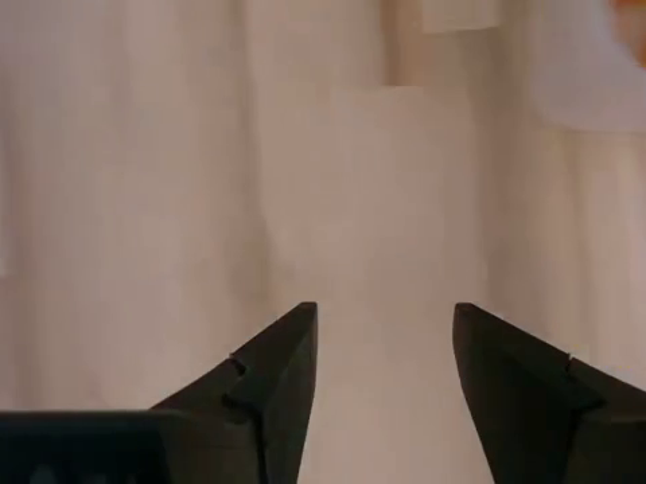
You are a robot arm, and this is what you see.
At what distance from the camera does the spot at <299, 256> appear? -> It's about 8.6 inches away.
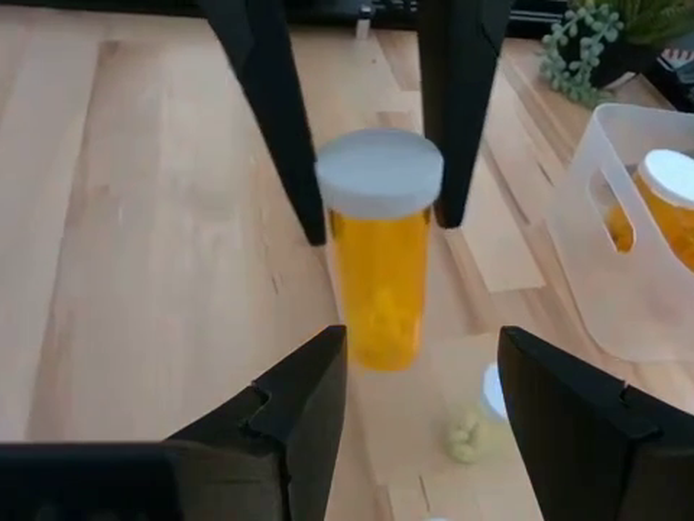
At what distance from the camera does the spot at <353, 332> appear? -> It's about 5.0 inches away.
